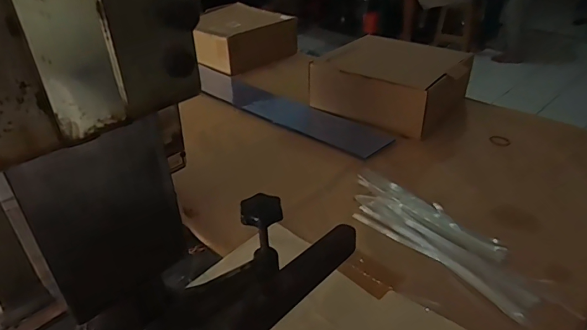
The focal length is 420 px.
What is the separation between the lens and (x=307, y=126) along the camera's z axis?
0.845 meters

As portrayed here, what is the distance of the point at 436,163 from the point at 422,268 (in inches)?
9.16

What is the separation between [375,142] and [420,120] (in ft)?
0.300

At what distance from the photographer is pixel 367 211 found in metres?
0.607

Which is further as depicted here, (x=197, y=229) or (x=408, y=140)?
(x=408, y=140)

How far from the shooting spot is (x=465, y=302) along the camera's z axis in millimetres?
472

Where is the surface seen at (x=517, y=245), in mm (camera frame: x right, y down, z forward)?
(286, 102, 524)

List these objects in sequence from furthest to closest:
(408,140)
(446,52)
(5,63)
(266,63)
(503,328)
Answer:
(266,63) → (446,52) → (408,140) → (503,328) → (5,63)

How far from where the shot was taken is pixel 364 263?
1.711 ft

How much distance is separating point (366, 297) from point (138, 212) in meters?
0.335

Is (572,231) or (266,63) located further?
(266,63)

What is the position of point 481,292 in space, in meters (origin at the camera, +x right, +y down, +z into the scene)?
(0.218, 0.148, 0.478)

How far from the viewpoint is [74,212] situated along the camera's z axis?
202 mm

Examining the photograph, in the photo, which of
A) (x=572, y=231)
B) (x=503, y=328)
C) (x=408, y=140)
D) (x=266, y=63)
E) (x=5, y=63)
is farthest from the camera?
(x=266, y=63)

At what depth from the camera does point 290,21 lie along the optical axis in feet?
3.726

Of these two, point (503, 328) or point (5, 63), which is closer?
point (5, 63)

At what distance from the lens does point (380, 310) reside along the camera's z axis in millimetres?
467

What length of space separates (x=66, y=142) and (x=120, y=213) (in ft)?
0.170

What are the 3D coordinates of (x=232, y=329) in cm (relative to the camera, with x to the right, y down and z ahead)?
(-4.8, 12.9, 33.3)

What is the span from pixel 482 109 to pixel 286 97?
426 millimetres

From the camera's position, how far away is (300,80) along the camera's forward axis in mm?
987

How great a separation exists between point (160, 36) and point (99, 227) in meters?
0.098

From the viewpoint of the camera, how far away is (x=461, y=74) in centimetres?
84.4
